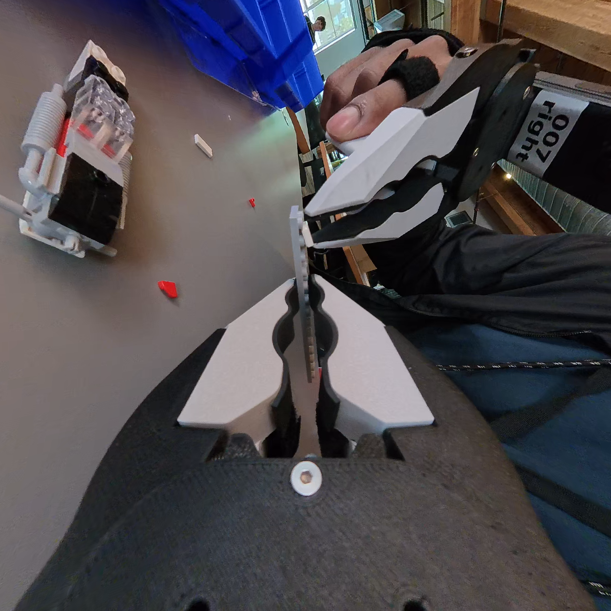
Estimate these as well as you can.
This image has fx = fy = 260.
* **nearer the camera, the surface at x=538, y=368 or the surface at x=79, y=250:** The surface at x=79, y=250.
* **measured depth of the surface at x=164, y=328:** 122 mm.
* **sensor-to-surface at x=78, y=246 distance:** 80 mm.
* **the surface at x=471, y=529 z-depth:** 44 mm.
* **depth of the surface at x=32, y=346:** 76 mm.
